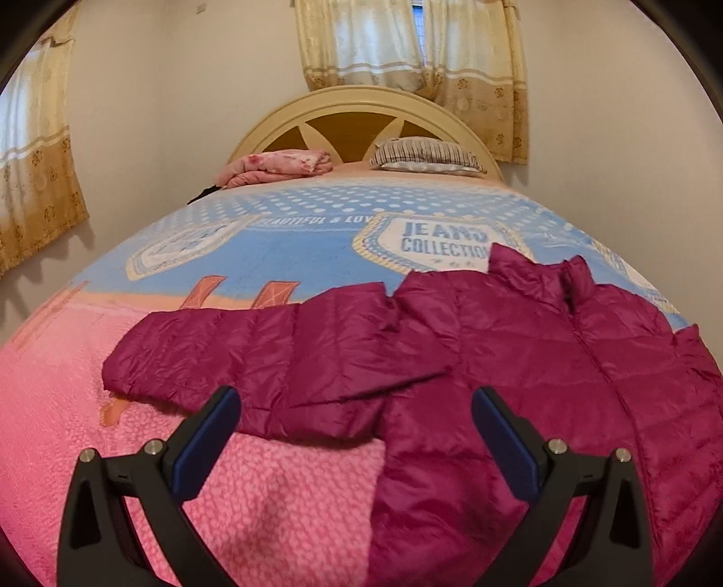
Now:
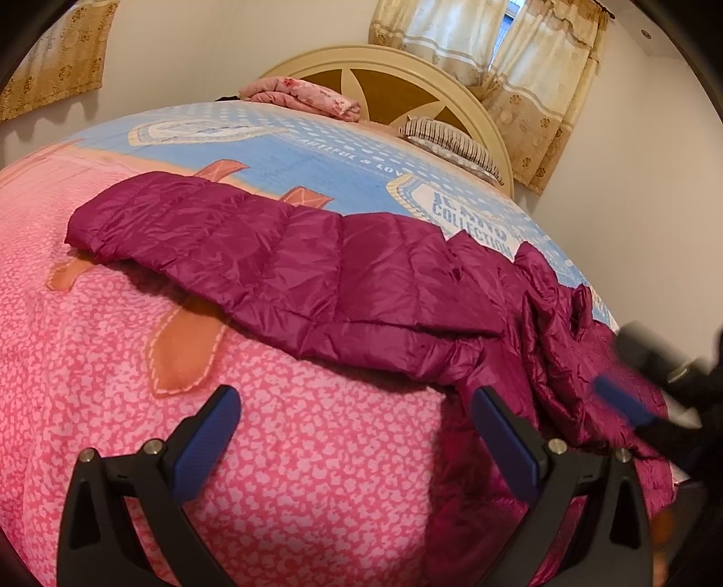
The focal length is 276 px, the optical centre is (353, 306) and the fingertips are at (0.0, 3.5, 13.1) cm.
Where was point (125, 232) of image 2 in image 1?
[142, 374]
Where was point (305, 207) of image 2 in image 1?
[269, 308]
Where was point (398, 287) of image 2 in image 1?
[325, 369]
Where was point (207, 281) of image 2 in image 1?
[200, 401]
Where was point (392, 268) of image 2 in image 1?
[321, 353]
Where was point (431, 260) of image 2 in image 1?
[357, 331]
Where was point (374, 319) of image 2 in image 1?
[307, 402]
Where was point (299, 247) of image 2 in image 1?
[263, 350]
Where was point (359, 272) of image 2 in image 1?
[300, 362]
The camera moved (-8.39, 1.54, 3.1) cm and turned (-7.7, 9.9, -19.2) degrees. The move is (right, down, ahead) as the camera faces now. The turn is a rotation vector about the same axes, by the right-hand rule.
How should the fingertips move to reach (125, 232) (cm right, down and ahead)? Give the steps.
Same point in image 1: (142, 374)
Lens distortion: too large to triangulate
Estimated depth ≈ 12.8 cm
Right of the camera ≈ -14.9 cm
Down from the camera ≈ -4.8 cm
From the fingertips = (right, down, depth) - fingertips = (-14.9, -4.8, 12.8) - (0.0, 3.5, 13.1) = (-14.9, -8.3, -0.3) cm
Between the fingers? no
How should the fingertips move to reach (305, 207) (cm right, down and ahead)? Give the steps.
Same point in image 1: (269, 308)
Lens distortion: small
With the camera's turn undone = (269, 308) rotated by (7.7, -9.9, 19.2) degrees = (223, 231)
Disparity in x = 223 - 305 = -82 px
Pixels from centre = 223 - 353 = -130 px
Depth = (focal length * move right - pixels from centre * move ahead) / disparity = (276 * (-8.39) - (-130) * 3.1) / (-82) = (-2315.64 - (-403)) / (-82) = -1912.64 / (-82) = 23.3 cm
Right of the camera ≈ -4.3 cm
Down from the camera ≈ -8.9 cm
From the fingertips = (right, down, depth) - fingertips = (-4.3, -8.9, 23.3) - (0.0, 3.5, 13.1) = (-4.3, -12.4, 10.2) cm
Between the fingers? no
